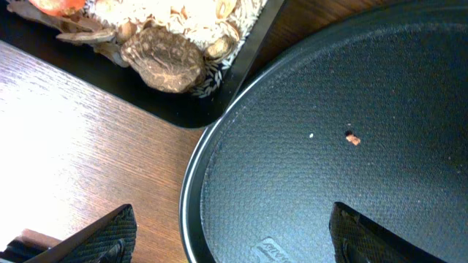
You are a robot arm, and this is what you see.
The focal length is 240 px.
Can you tell me the distance from the gripper's fingers to the shallow black tray at column 241, row 66? I need it in millimetres. Roughly is fine. Tell me briefly.
I estimate 102 millimeters.
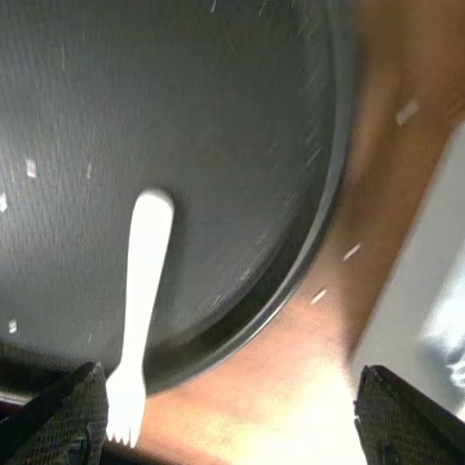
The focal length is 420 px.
Can you tell me the distance from the gripper's fingers to the white fork at column 144, row 284? I need it in millimetres. Roughly is fine. Tell me briefly.
I estimate 150 millimeters.
